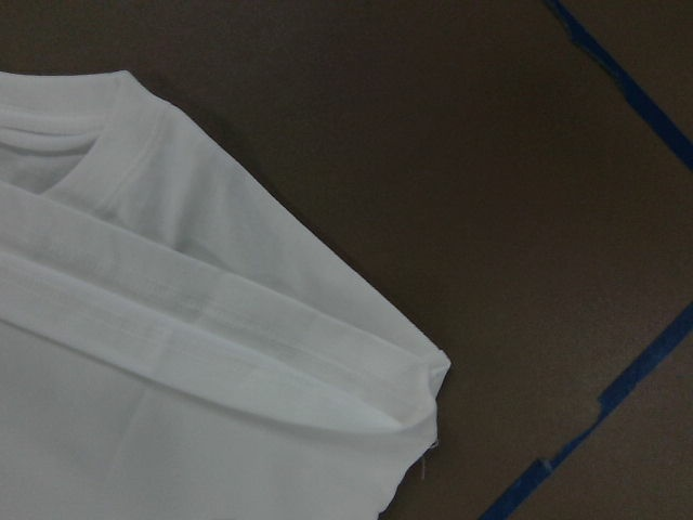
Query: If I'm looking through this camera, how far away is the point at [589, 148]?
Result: 249 mm.
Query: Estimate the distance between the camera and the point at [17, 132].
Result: 235 mm.
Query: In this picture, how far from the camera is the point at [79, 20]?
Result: 241 mm.
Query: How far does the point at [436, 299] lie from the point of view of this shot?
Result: 248 mm.
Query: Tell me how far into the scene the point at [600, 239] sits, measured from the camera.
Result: 250 mm.
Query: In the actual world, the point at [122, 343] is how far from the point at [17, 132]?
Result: 111 mm.
